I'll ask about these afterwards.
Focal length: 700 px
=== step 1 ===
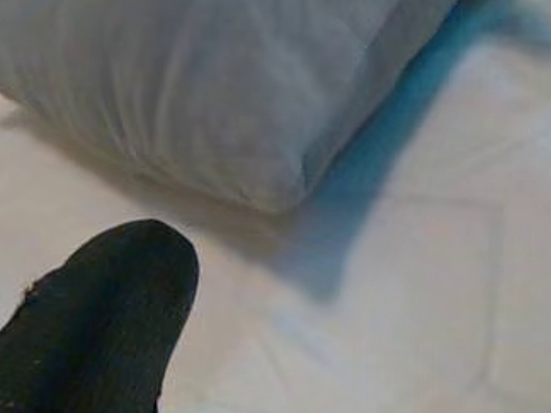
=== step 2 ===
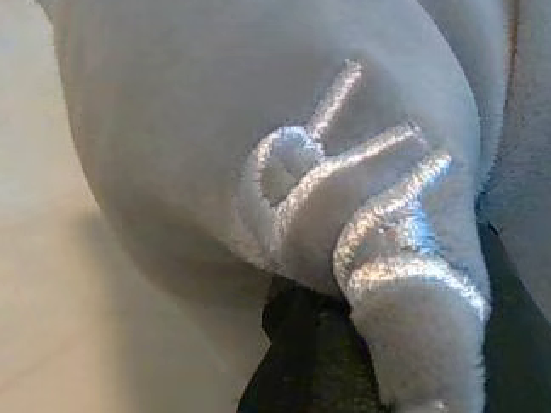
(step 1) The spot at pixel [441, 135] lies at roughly 32.9 cm from the camera.
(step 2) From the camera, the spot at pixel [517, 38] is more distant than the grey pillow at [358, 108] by 2.8 cm.
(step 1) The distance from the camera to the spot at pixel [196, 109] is 27.2 cm.
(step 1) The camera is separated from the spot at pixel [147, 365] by 8.5 cm.
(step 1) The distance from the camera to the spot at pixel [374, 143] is 33.8 cm.
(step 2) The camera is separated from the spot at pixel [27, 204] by 41.8 cm.
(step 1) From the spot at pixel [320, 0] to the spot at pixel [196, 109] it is 6.5 cm.
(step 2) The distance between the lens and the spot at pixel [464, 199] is 6.9 cm.
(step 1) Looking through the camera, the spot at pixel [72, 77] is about 31.5 cm away.
